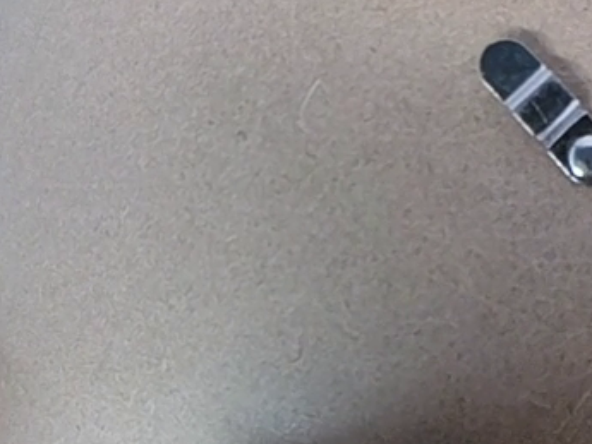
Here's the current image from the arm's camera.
* **shallower of point (50, 194) and point (381, 100):** point (381, 100)
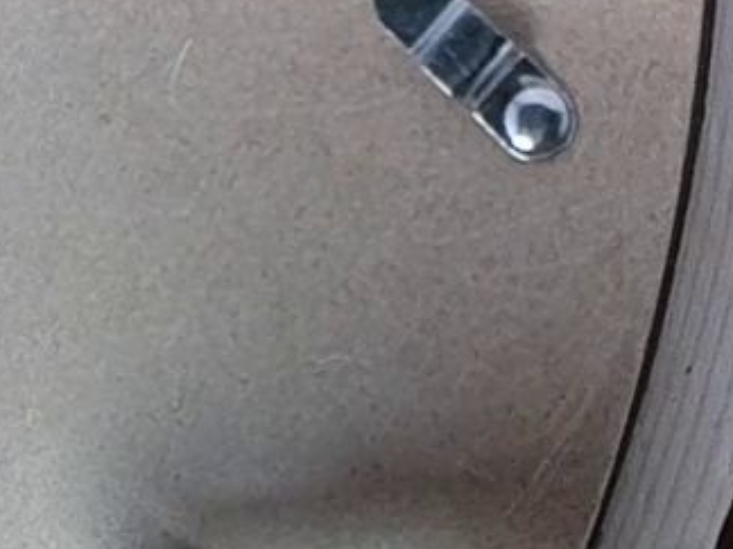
* **shallower of point (523, 405) and point (139, 227):** point (523, 405)
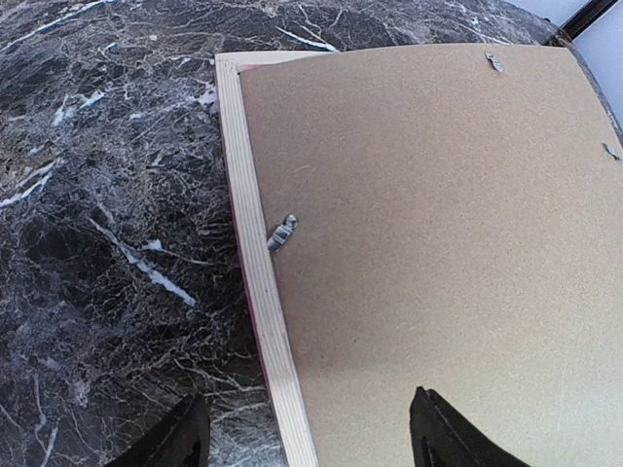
* **shallower of point (369, 402) and point (223, 321):** point (369, 402)
